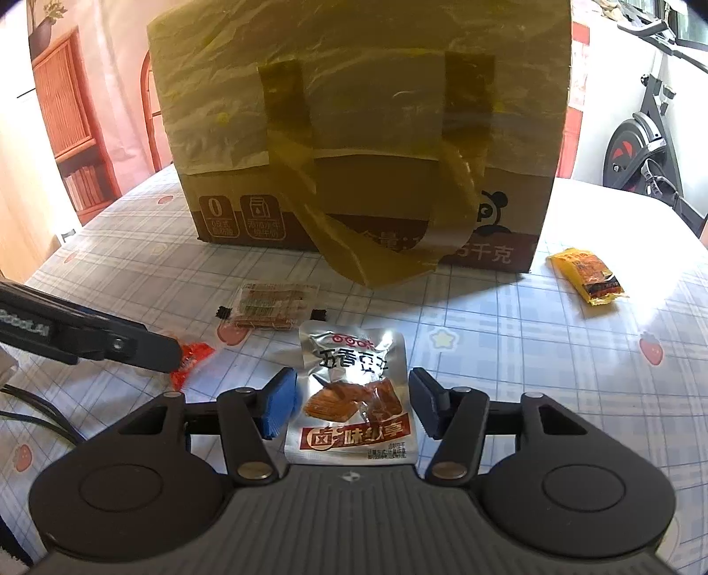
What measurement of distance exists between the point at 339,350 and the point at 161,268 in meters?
0.216

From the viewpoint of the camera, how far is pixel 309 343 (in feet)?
0.520

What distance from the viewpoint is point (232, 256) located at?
27.6 cm

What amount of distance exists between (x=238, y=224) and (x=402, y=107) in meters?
0.165

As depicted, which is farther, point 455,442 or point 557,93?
point 557,93

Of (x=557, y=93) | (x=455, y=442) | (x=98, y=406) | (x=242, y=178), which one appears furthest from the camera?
(x=242, y=178)

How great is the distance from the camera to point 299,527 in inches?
1.64

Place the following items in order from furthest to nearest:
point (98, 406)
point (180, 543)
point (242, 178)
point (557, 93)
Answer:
point (242, 178)
point (98, 406)
point (557, 93)
point (180, 543)

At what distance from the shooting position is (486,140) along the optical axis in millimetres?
167

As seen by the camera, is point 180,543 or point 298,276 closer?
point 180,543

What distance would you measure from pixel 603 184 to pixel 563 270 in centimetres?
141.0

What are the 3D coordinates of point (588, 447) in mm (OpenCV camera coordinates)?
(51, 33, 52)

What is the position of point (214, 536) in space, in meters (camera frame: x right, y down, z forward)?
(-0.021, 0.037, 0.038)

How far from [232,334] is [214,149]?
13.7cm

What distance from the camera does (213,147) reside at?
216 millimetres

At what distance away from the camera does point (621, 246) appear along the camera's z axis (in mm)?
248

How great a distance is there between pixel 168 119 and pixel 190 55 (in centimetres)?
6.0

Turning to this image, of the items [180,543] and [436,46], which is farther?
[436,46]

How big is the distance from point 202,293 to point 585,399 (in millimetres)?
273

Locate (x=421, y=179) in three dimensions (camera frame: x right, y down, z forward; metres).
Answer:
(0.045, -0.073, 0.197)

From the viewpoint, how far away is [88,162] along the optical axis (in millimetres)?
546

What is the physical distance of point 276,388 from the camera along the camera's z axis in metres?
0.105

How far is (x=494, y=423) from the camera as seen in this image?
0.269 feet
